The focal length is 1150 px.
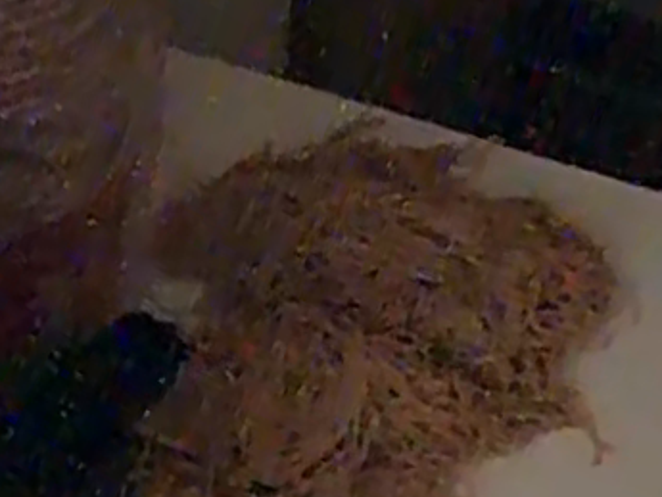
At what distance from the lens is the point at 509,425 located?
25.57 inches

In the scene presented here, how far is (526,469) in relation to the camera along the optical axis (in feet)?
2.10

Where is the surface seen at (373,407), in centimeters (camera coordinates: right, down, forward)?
(2.3, 8.6, 61.3)

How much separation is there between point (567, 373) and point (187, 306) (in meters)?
0.23

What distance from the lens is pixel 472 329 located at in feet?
2.16

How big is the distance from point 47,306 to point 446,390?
22.8cm

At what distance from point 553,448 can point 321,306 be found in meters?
0.16

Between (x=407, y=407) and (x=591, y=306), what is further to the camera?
(x=591, y=306)

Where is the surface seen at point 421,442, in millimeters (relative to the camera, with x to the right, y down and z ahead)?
(49, 105, 618)

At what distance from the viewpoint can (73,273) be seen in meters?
0.65

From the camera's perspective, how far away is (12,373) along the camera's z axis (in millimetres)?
625

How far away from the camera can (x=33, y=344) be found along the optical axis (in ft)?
2.08

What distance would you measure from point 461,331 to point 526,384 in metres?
0.05

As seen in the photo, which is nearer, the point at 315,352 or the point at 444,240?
the point at 315,352

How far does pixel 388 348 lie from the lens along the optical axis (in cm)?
62.7

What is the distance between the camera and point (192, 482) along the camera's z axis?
0.59 meters

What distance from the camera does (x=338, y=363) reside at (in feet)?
2.00

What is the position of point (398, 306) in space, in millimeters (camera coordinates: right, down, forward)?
(38, 32, 646)

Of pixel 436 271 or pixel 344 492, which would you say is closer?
pixel 344 492

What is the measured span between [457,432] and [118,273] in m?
0.21

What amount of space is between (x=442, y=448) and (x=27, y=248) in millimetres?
257
